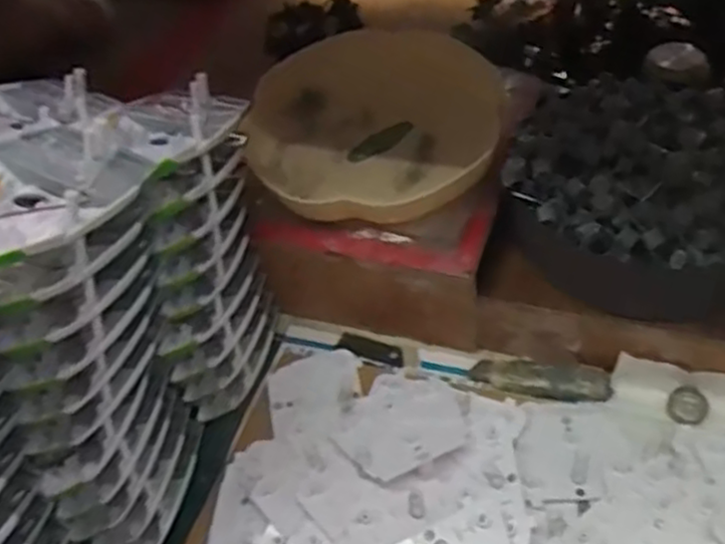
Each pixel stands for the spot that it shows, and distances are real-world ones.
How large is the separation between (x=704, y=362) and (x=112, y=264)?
1.253 feet

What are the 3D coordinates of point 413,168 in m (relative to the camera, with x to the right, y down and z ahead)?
(0.040, -0.079, 0.555)

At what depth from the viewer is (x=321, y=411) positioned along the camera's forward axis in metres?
0.502

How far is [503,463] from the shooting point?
0.442 m

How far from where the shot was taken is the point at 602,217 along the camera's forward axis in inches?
19.07

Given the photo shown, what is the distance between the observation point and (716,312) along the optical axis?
0.465 m

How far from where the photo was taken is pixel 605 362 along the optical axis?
50.8 centimetres

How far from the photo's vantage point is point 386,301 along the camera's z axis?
1.837ft

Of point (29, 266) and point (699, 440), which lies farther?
point (699, 440)

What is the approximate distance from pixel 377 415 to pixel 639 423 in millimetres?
177

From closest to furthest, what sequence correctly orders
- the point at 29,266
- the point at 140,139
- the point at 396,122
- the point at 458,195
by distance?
the point at 29,266 < the point at 140,139 < the point at 458,195 < the point at 396,122

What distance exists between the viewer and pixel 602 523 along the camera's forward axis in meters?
0.410

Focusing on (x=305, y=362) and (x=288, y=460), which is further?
(x=305, y=362)

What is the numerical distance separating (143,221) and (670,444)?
34.4 cm

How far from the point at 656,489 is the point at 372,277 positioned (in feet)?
0.790

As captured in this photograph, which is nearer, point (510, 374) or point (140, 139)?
point (140, 139)

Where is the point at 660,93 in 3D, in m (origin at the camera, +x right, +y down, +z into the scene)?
(0.234, -0.140, 0.544)

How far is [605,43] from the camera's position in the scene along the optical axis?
2.266 ft

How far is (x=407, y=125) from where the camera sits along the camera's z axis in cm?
58.5

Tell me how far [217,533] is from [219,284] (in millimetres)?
156

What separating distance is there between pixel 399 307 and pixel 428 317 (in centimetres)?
2.4

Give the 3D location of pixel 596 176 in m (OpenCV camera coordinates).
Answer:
(0.165, -0.067, 0.496)

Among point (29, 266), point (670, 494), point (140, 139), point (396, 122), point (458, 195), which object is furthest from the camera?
point (396, 122)
